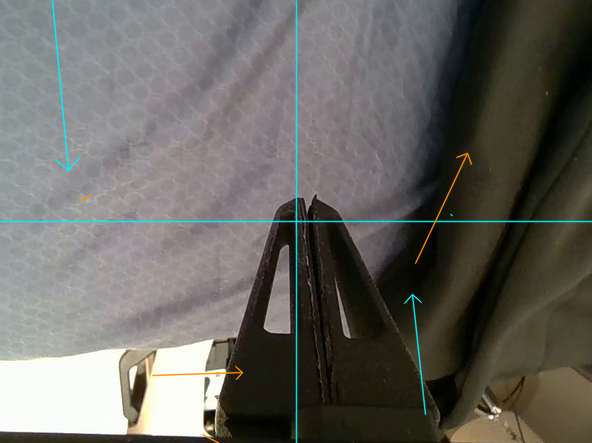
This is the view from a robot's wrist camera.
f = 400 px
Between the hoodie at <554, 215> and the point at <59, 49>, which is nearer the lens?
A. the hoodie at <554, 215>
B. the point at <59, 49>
B.
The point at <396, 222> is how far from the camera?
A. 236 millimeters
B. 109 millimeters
A.
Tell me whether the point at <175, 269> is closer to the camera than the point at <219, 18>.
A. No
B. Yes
A.
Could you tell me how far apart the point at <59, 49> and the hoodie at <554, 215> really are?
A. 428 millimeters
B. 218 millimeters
B.
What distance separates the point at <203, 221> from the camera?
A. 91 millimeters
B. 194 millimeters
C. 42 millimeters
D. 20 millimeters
B.
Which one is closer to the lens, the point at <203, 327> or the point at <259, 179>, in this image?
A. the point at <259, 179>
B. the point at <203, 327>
A.
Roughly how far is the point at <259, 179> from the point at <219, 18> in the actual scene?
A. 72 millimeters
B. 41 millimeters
A.
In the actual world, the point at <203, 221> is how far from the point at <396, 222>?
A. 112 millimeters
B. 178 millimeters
A.
